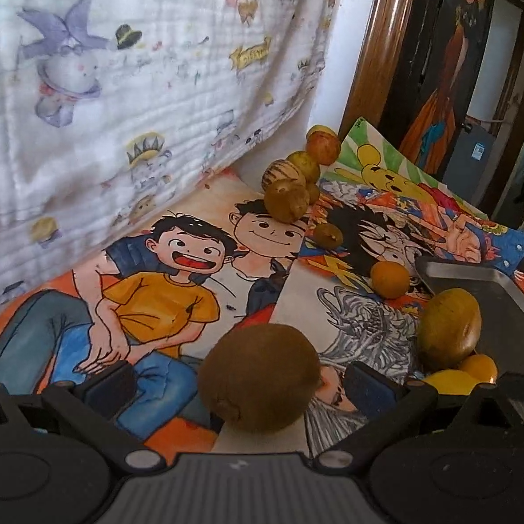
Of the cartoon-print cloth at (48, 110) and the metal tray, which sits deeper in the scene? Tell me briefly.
The metal tray, by depth.

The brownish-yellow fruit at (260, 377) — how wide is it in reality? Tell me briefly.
About 5.3 cm across.

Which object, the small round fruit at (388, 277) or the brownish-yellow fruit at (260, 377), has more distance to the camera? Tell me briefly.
The small round fruit, it's more distant.

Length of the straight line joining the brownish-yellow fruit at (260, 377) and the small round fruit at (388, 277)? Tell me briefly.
Straight line: 17.8 cm.

